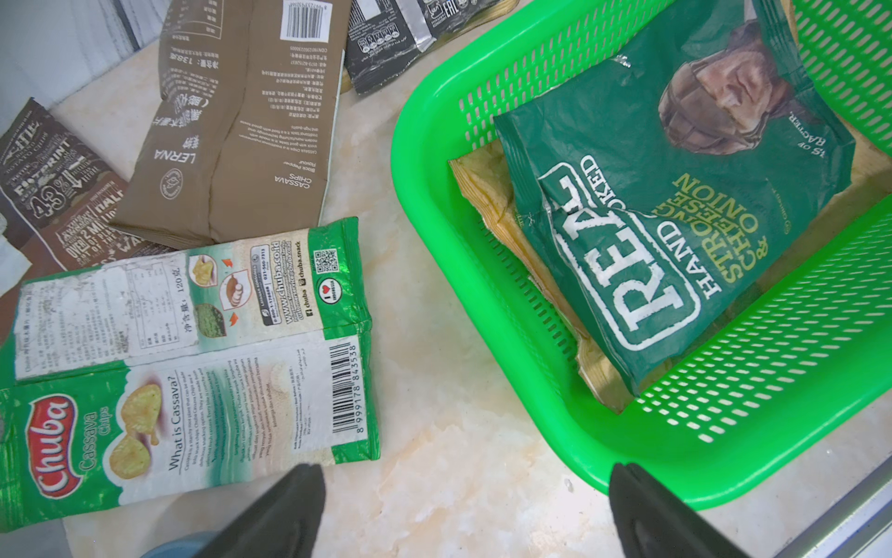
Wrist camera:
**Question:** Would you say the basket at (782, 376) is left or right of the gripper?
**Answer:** Right for the basket at (782, 376).

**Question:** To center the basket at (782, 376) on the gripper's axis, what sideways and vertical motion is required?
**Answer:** Move 17.5 cm to the right and 2.4 cm down.

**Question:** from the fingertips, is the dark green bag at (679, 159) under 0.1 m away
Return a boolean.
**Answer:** False

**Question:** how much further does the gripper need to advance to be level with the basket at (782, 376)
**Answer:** Approx. 6.7 cm.

